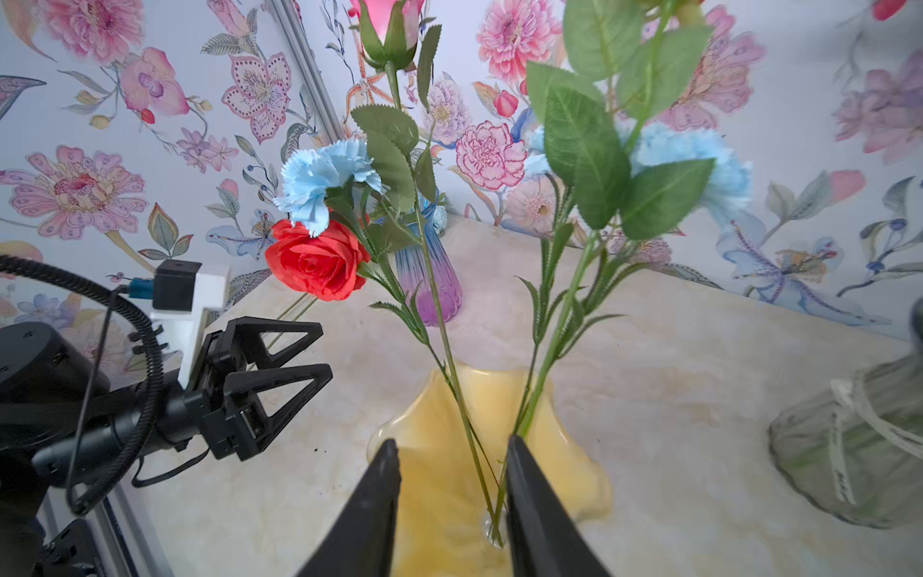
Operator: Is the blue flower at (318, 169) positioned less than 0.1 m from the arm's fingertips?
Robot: no
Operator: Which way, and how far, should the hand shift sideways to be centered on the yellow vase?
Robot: left by 0.021 m
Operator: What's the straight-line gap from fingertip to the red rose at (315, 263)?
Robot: about 0.185 m
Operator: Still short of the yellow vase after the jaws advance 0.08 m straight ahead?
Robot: yes
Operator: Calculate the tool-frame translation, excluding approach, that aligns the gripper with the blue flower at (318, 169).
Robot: left by 0.080 m; up by 0.056 m
